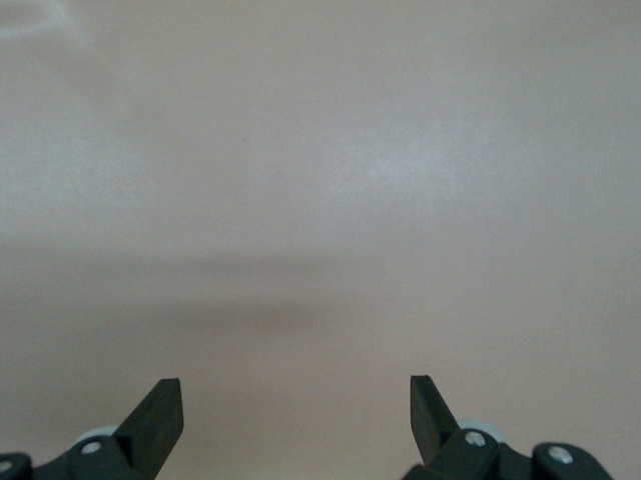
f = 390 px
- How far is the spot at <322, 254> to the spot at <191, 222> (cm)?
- About 22.5 cm.
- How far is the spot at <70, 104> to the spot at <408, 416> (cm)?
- About 77.6 cm.
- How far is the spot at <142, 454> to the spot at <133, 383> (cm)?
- About 65.5 cm.
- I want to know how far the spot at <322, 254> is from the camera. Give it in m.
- Maybe 0.645 m.
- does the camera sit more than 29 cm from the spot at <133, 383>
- Yes
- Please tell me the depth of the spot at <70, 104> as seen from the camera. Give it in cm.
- I'd say 63.9 cm.
